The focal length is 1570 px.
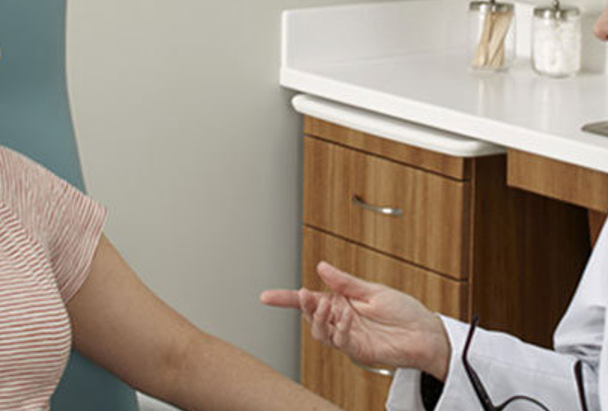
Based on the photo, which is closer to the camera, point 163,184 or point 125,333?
point 125,333

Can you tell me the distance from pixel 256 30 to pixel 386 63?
27 cm

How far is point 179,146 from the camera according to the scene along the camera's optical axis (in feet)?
9.43

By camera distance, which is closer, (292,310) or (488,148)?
(488,148)

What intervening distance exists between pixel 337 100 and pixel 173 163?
0.32 m

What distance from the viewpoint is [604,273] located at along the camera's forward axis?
5.49 feet

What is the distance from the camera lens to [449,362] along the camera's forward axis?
1581 millimetres

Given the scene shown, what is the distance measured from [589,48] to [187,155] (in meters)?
0.78

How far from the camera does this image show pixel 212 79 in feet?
9.45

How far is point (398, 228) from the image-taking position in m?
2.71

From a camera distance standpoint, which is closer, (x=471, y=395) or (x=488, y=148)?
(x=471, y=395)

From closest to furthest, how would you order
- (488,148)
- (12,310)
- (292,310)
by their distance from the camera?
1. (12,310)
2. (488,148)
3. (292,310)

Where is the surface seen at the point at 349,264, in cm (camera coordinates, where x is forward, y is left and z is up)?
(284, -8, -11)

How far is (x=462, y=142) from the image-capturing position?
255cm

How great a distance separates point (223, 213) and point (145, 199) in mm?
167

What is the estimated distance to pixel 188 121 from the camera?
2.87 m

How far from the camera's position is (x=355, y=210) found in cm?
280

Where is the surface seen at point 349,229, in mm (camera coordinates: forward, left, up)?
(2830, -82, -43)

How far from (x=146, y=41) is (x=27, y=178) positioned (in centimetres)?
123

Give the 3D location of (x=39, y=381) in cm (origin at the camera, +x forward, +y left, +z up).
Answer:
(148, 25, -17)

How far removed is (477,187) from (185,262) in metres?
0.63

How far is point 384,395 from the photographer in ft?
9.04

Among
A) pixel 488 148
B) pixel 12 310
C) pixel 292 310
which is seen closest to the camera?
pixel 12 310
